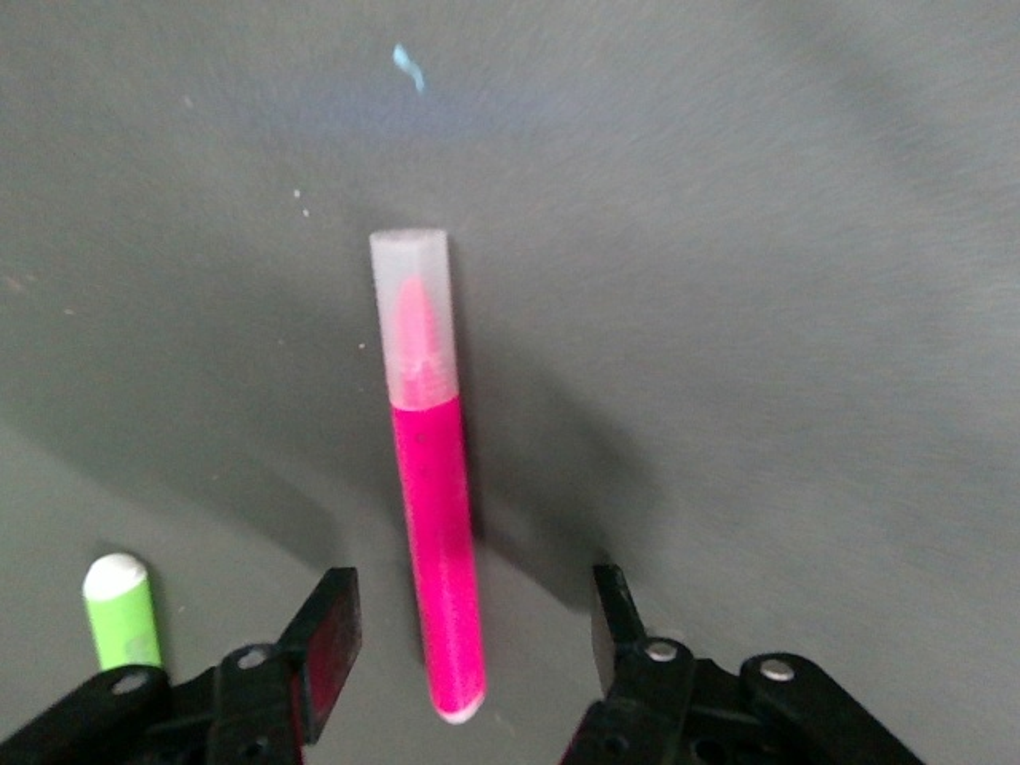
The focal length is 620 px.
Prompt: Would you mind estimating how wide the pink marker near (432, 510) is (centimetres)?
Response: 1.6 centimetres

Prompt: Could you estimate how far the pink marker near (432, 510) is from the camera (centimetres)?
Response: 14.1 centimetres

